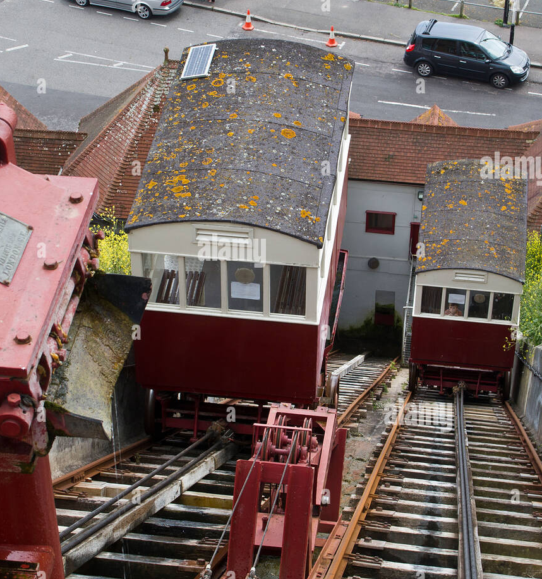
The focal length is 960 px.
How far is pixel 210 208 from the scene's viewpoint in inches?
439

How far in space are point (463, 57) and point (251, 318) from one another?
21243mm

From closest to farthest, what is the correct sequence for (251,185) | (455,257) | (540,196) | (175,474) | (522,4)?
(175,474) < (251,185) < (455,257) < (540,196) < (522,4)

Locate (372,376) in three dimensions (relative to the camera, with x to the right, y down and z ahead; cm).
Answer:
(226, 195, 2169)

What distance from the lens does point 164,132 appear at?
13.0 m

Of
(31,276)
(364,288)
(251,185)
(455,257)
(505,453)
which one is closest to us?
(31,276)

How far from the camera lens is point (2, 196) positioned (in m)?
4.03

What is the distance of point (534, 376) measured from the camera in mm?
15588

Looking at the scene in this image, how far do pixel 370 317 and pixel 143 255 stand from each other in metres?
16.1

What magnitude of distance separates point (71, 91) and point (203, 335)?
1921cm

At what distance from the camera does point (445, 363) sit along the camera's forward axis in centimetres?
1862

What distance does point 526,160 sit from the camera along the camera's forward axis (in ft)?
78.1

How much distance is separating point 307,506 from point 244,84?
7.61m

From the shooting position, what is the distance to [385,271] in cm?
2608

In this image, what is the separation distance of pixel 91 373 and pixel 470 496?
662 centimetres

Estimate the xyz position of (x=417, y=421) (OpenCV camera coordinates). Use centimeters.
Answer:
(243, 220, 1621)

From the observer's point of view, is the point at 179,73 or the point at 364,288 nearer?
the point at 179,73

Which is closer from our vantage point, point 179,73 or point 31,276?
point 31,276

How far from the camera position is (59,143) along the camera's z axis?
76.0 feet

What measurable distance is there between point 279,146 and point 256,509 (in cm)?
602

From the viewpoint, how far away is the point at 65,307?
4.03m

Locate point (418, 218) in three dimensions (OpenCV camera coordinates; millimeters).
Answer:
(3755, -1806, 24751)

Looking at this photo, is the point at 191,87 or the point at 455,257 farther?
the point at 455,257
